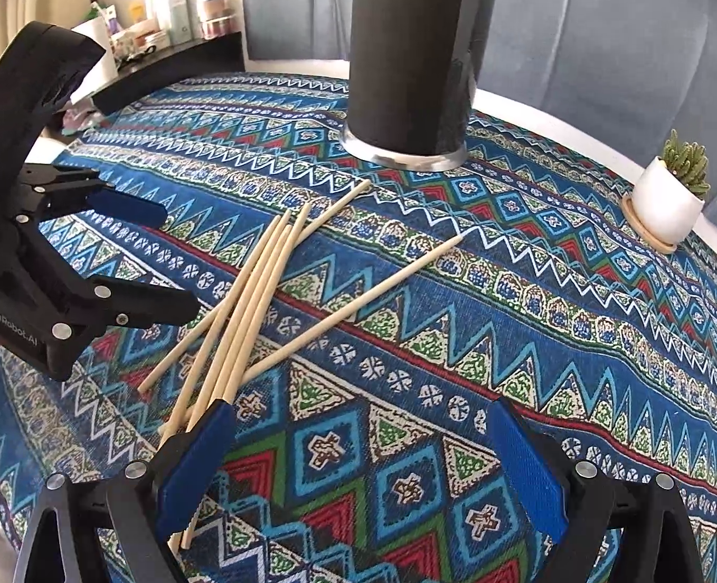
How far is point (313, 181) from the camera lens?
227mm

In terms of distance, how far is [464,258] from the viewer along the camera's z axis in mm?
186

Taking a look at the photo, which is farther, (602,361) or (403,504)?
(602,361)

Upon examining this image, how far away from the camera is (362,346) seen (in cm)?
14.8

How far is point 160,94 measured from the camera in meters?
0.407

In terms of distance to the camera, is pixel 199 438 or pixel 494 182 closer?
pixel 199 438

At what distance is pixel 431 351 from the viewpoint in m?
0.147

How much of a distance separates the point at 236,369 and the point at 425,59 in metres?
0.218

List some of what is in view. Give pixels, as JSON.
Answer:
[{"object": "cluttered shelf", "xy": [167, 8]}]

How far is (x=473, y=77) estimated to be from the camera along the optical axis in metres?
0.199

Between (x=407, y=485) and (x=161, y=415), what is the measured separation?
0.364 ft

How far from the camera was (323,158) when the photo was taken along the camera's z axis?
24.5 centimetres

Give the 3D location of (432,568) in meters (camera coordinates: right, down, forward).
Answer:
(0.029, 0.104, 0.088)

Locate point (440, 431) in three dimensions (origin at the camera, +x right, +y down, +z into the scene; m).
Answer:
(0.034, 0.058, 0.124)

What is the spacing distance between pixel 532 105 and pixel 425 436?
488 millimetres

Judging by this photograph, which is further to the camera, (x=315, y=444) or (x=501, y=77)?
(x=501, y=77)

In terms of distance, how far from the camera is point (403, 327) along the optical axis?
0.155 meters

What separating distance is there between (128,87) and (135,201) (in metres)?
0.427
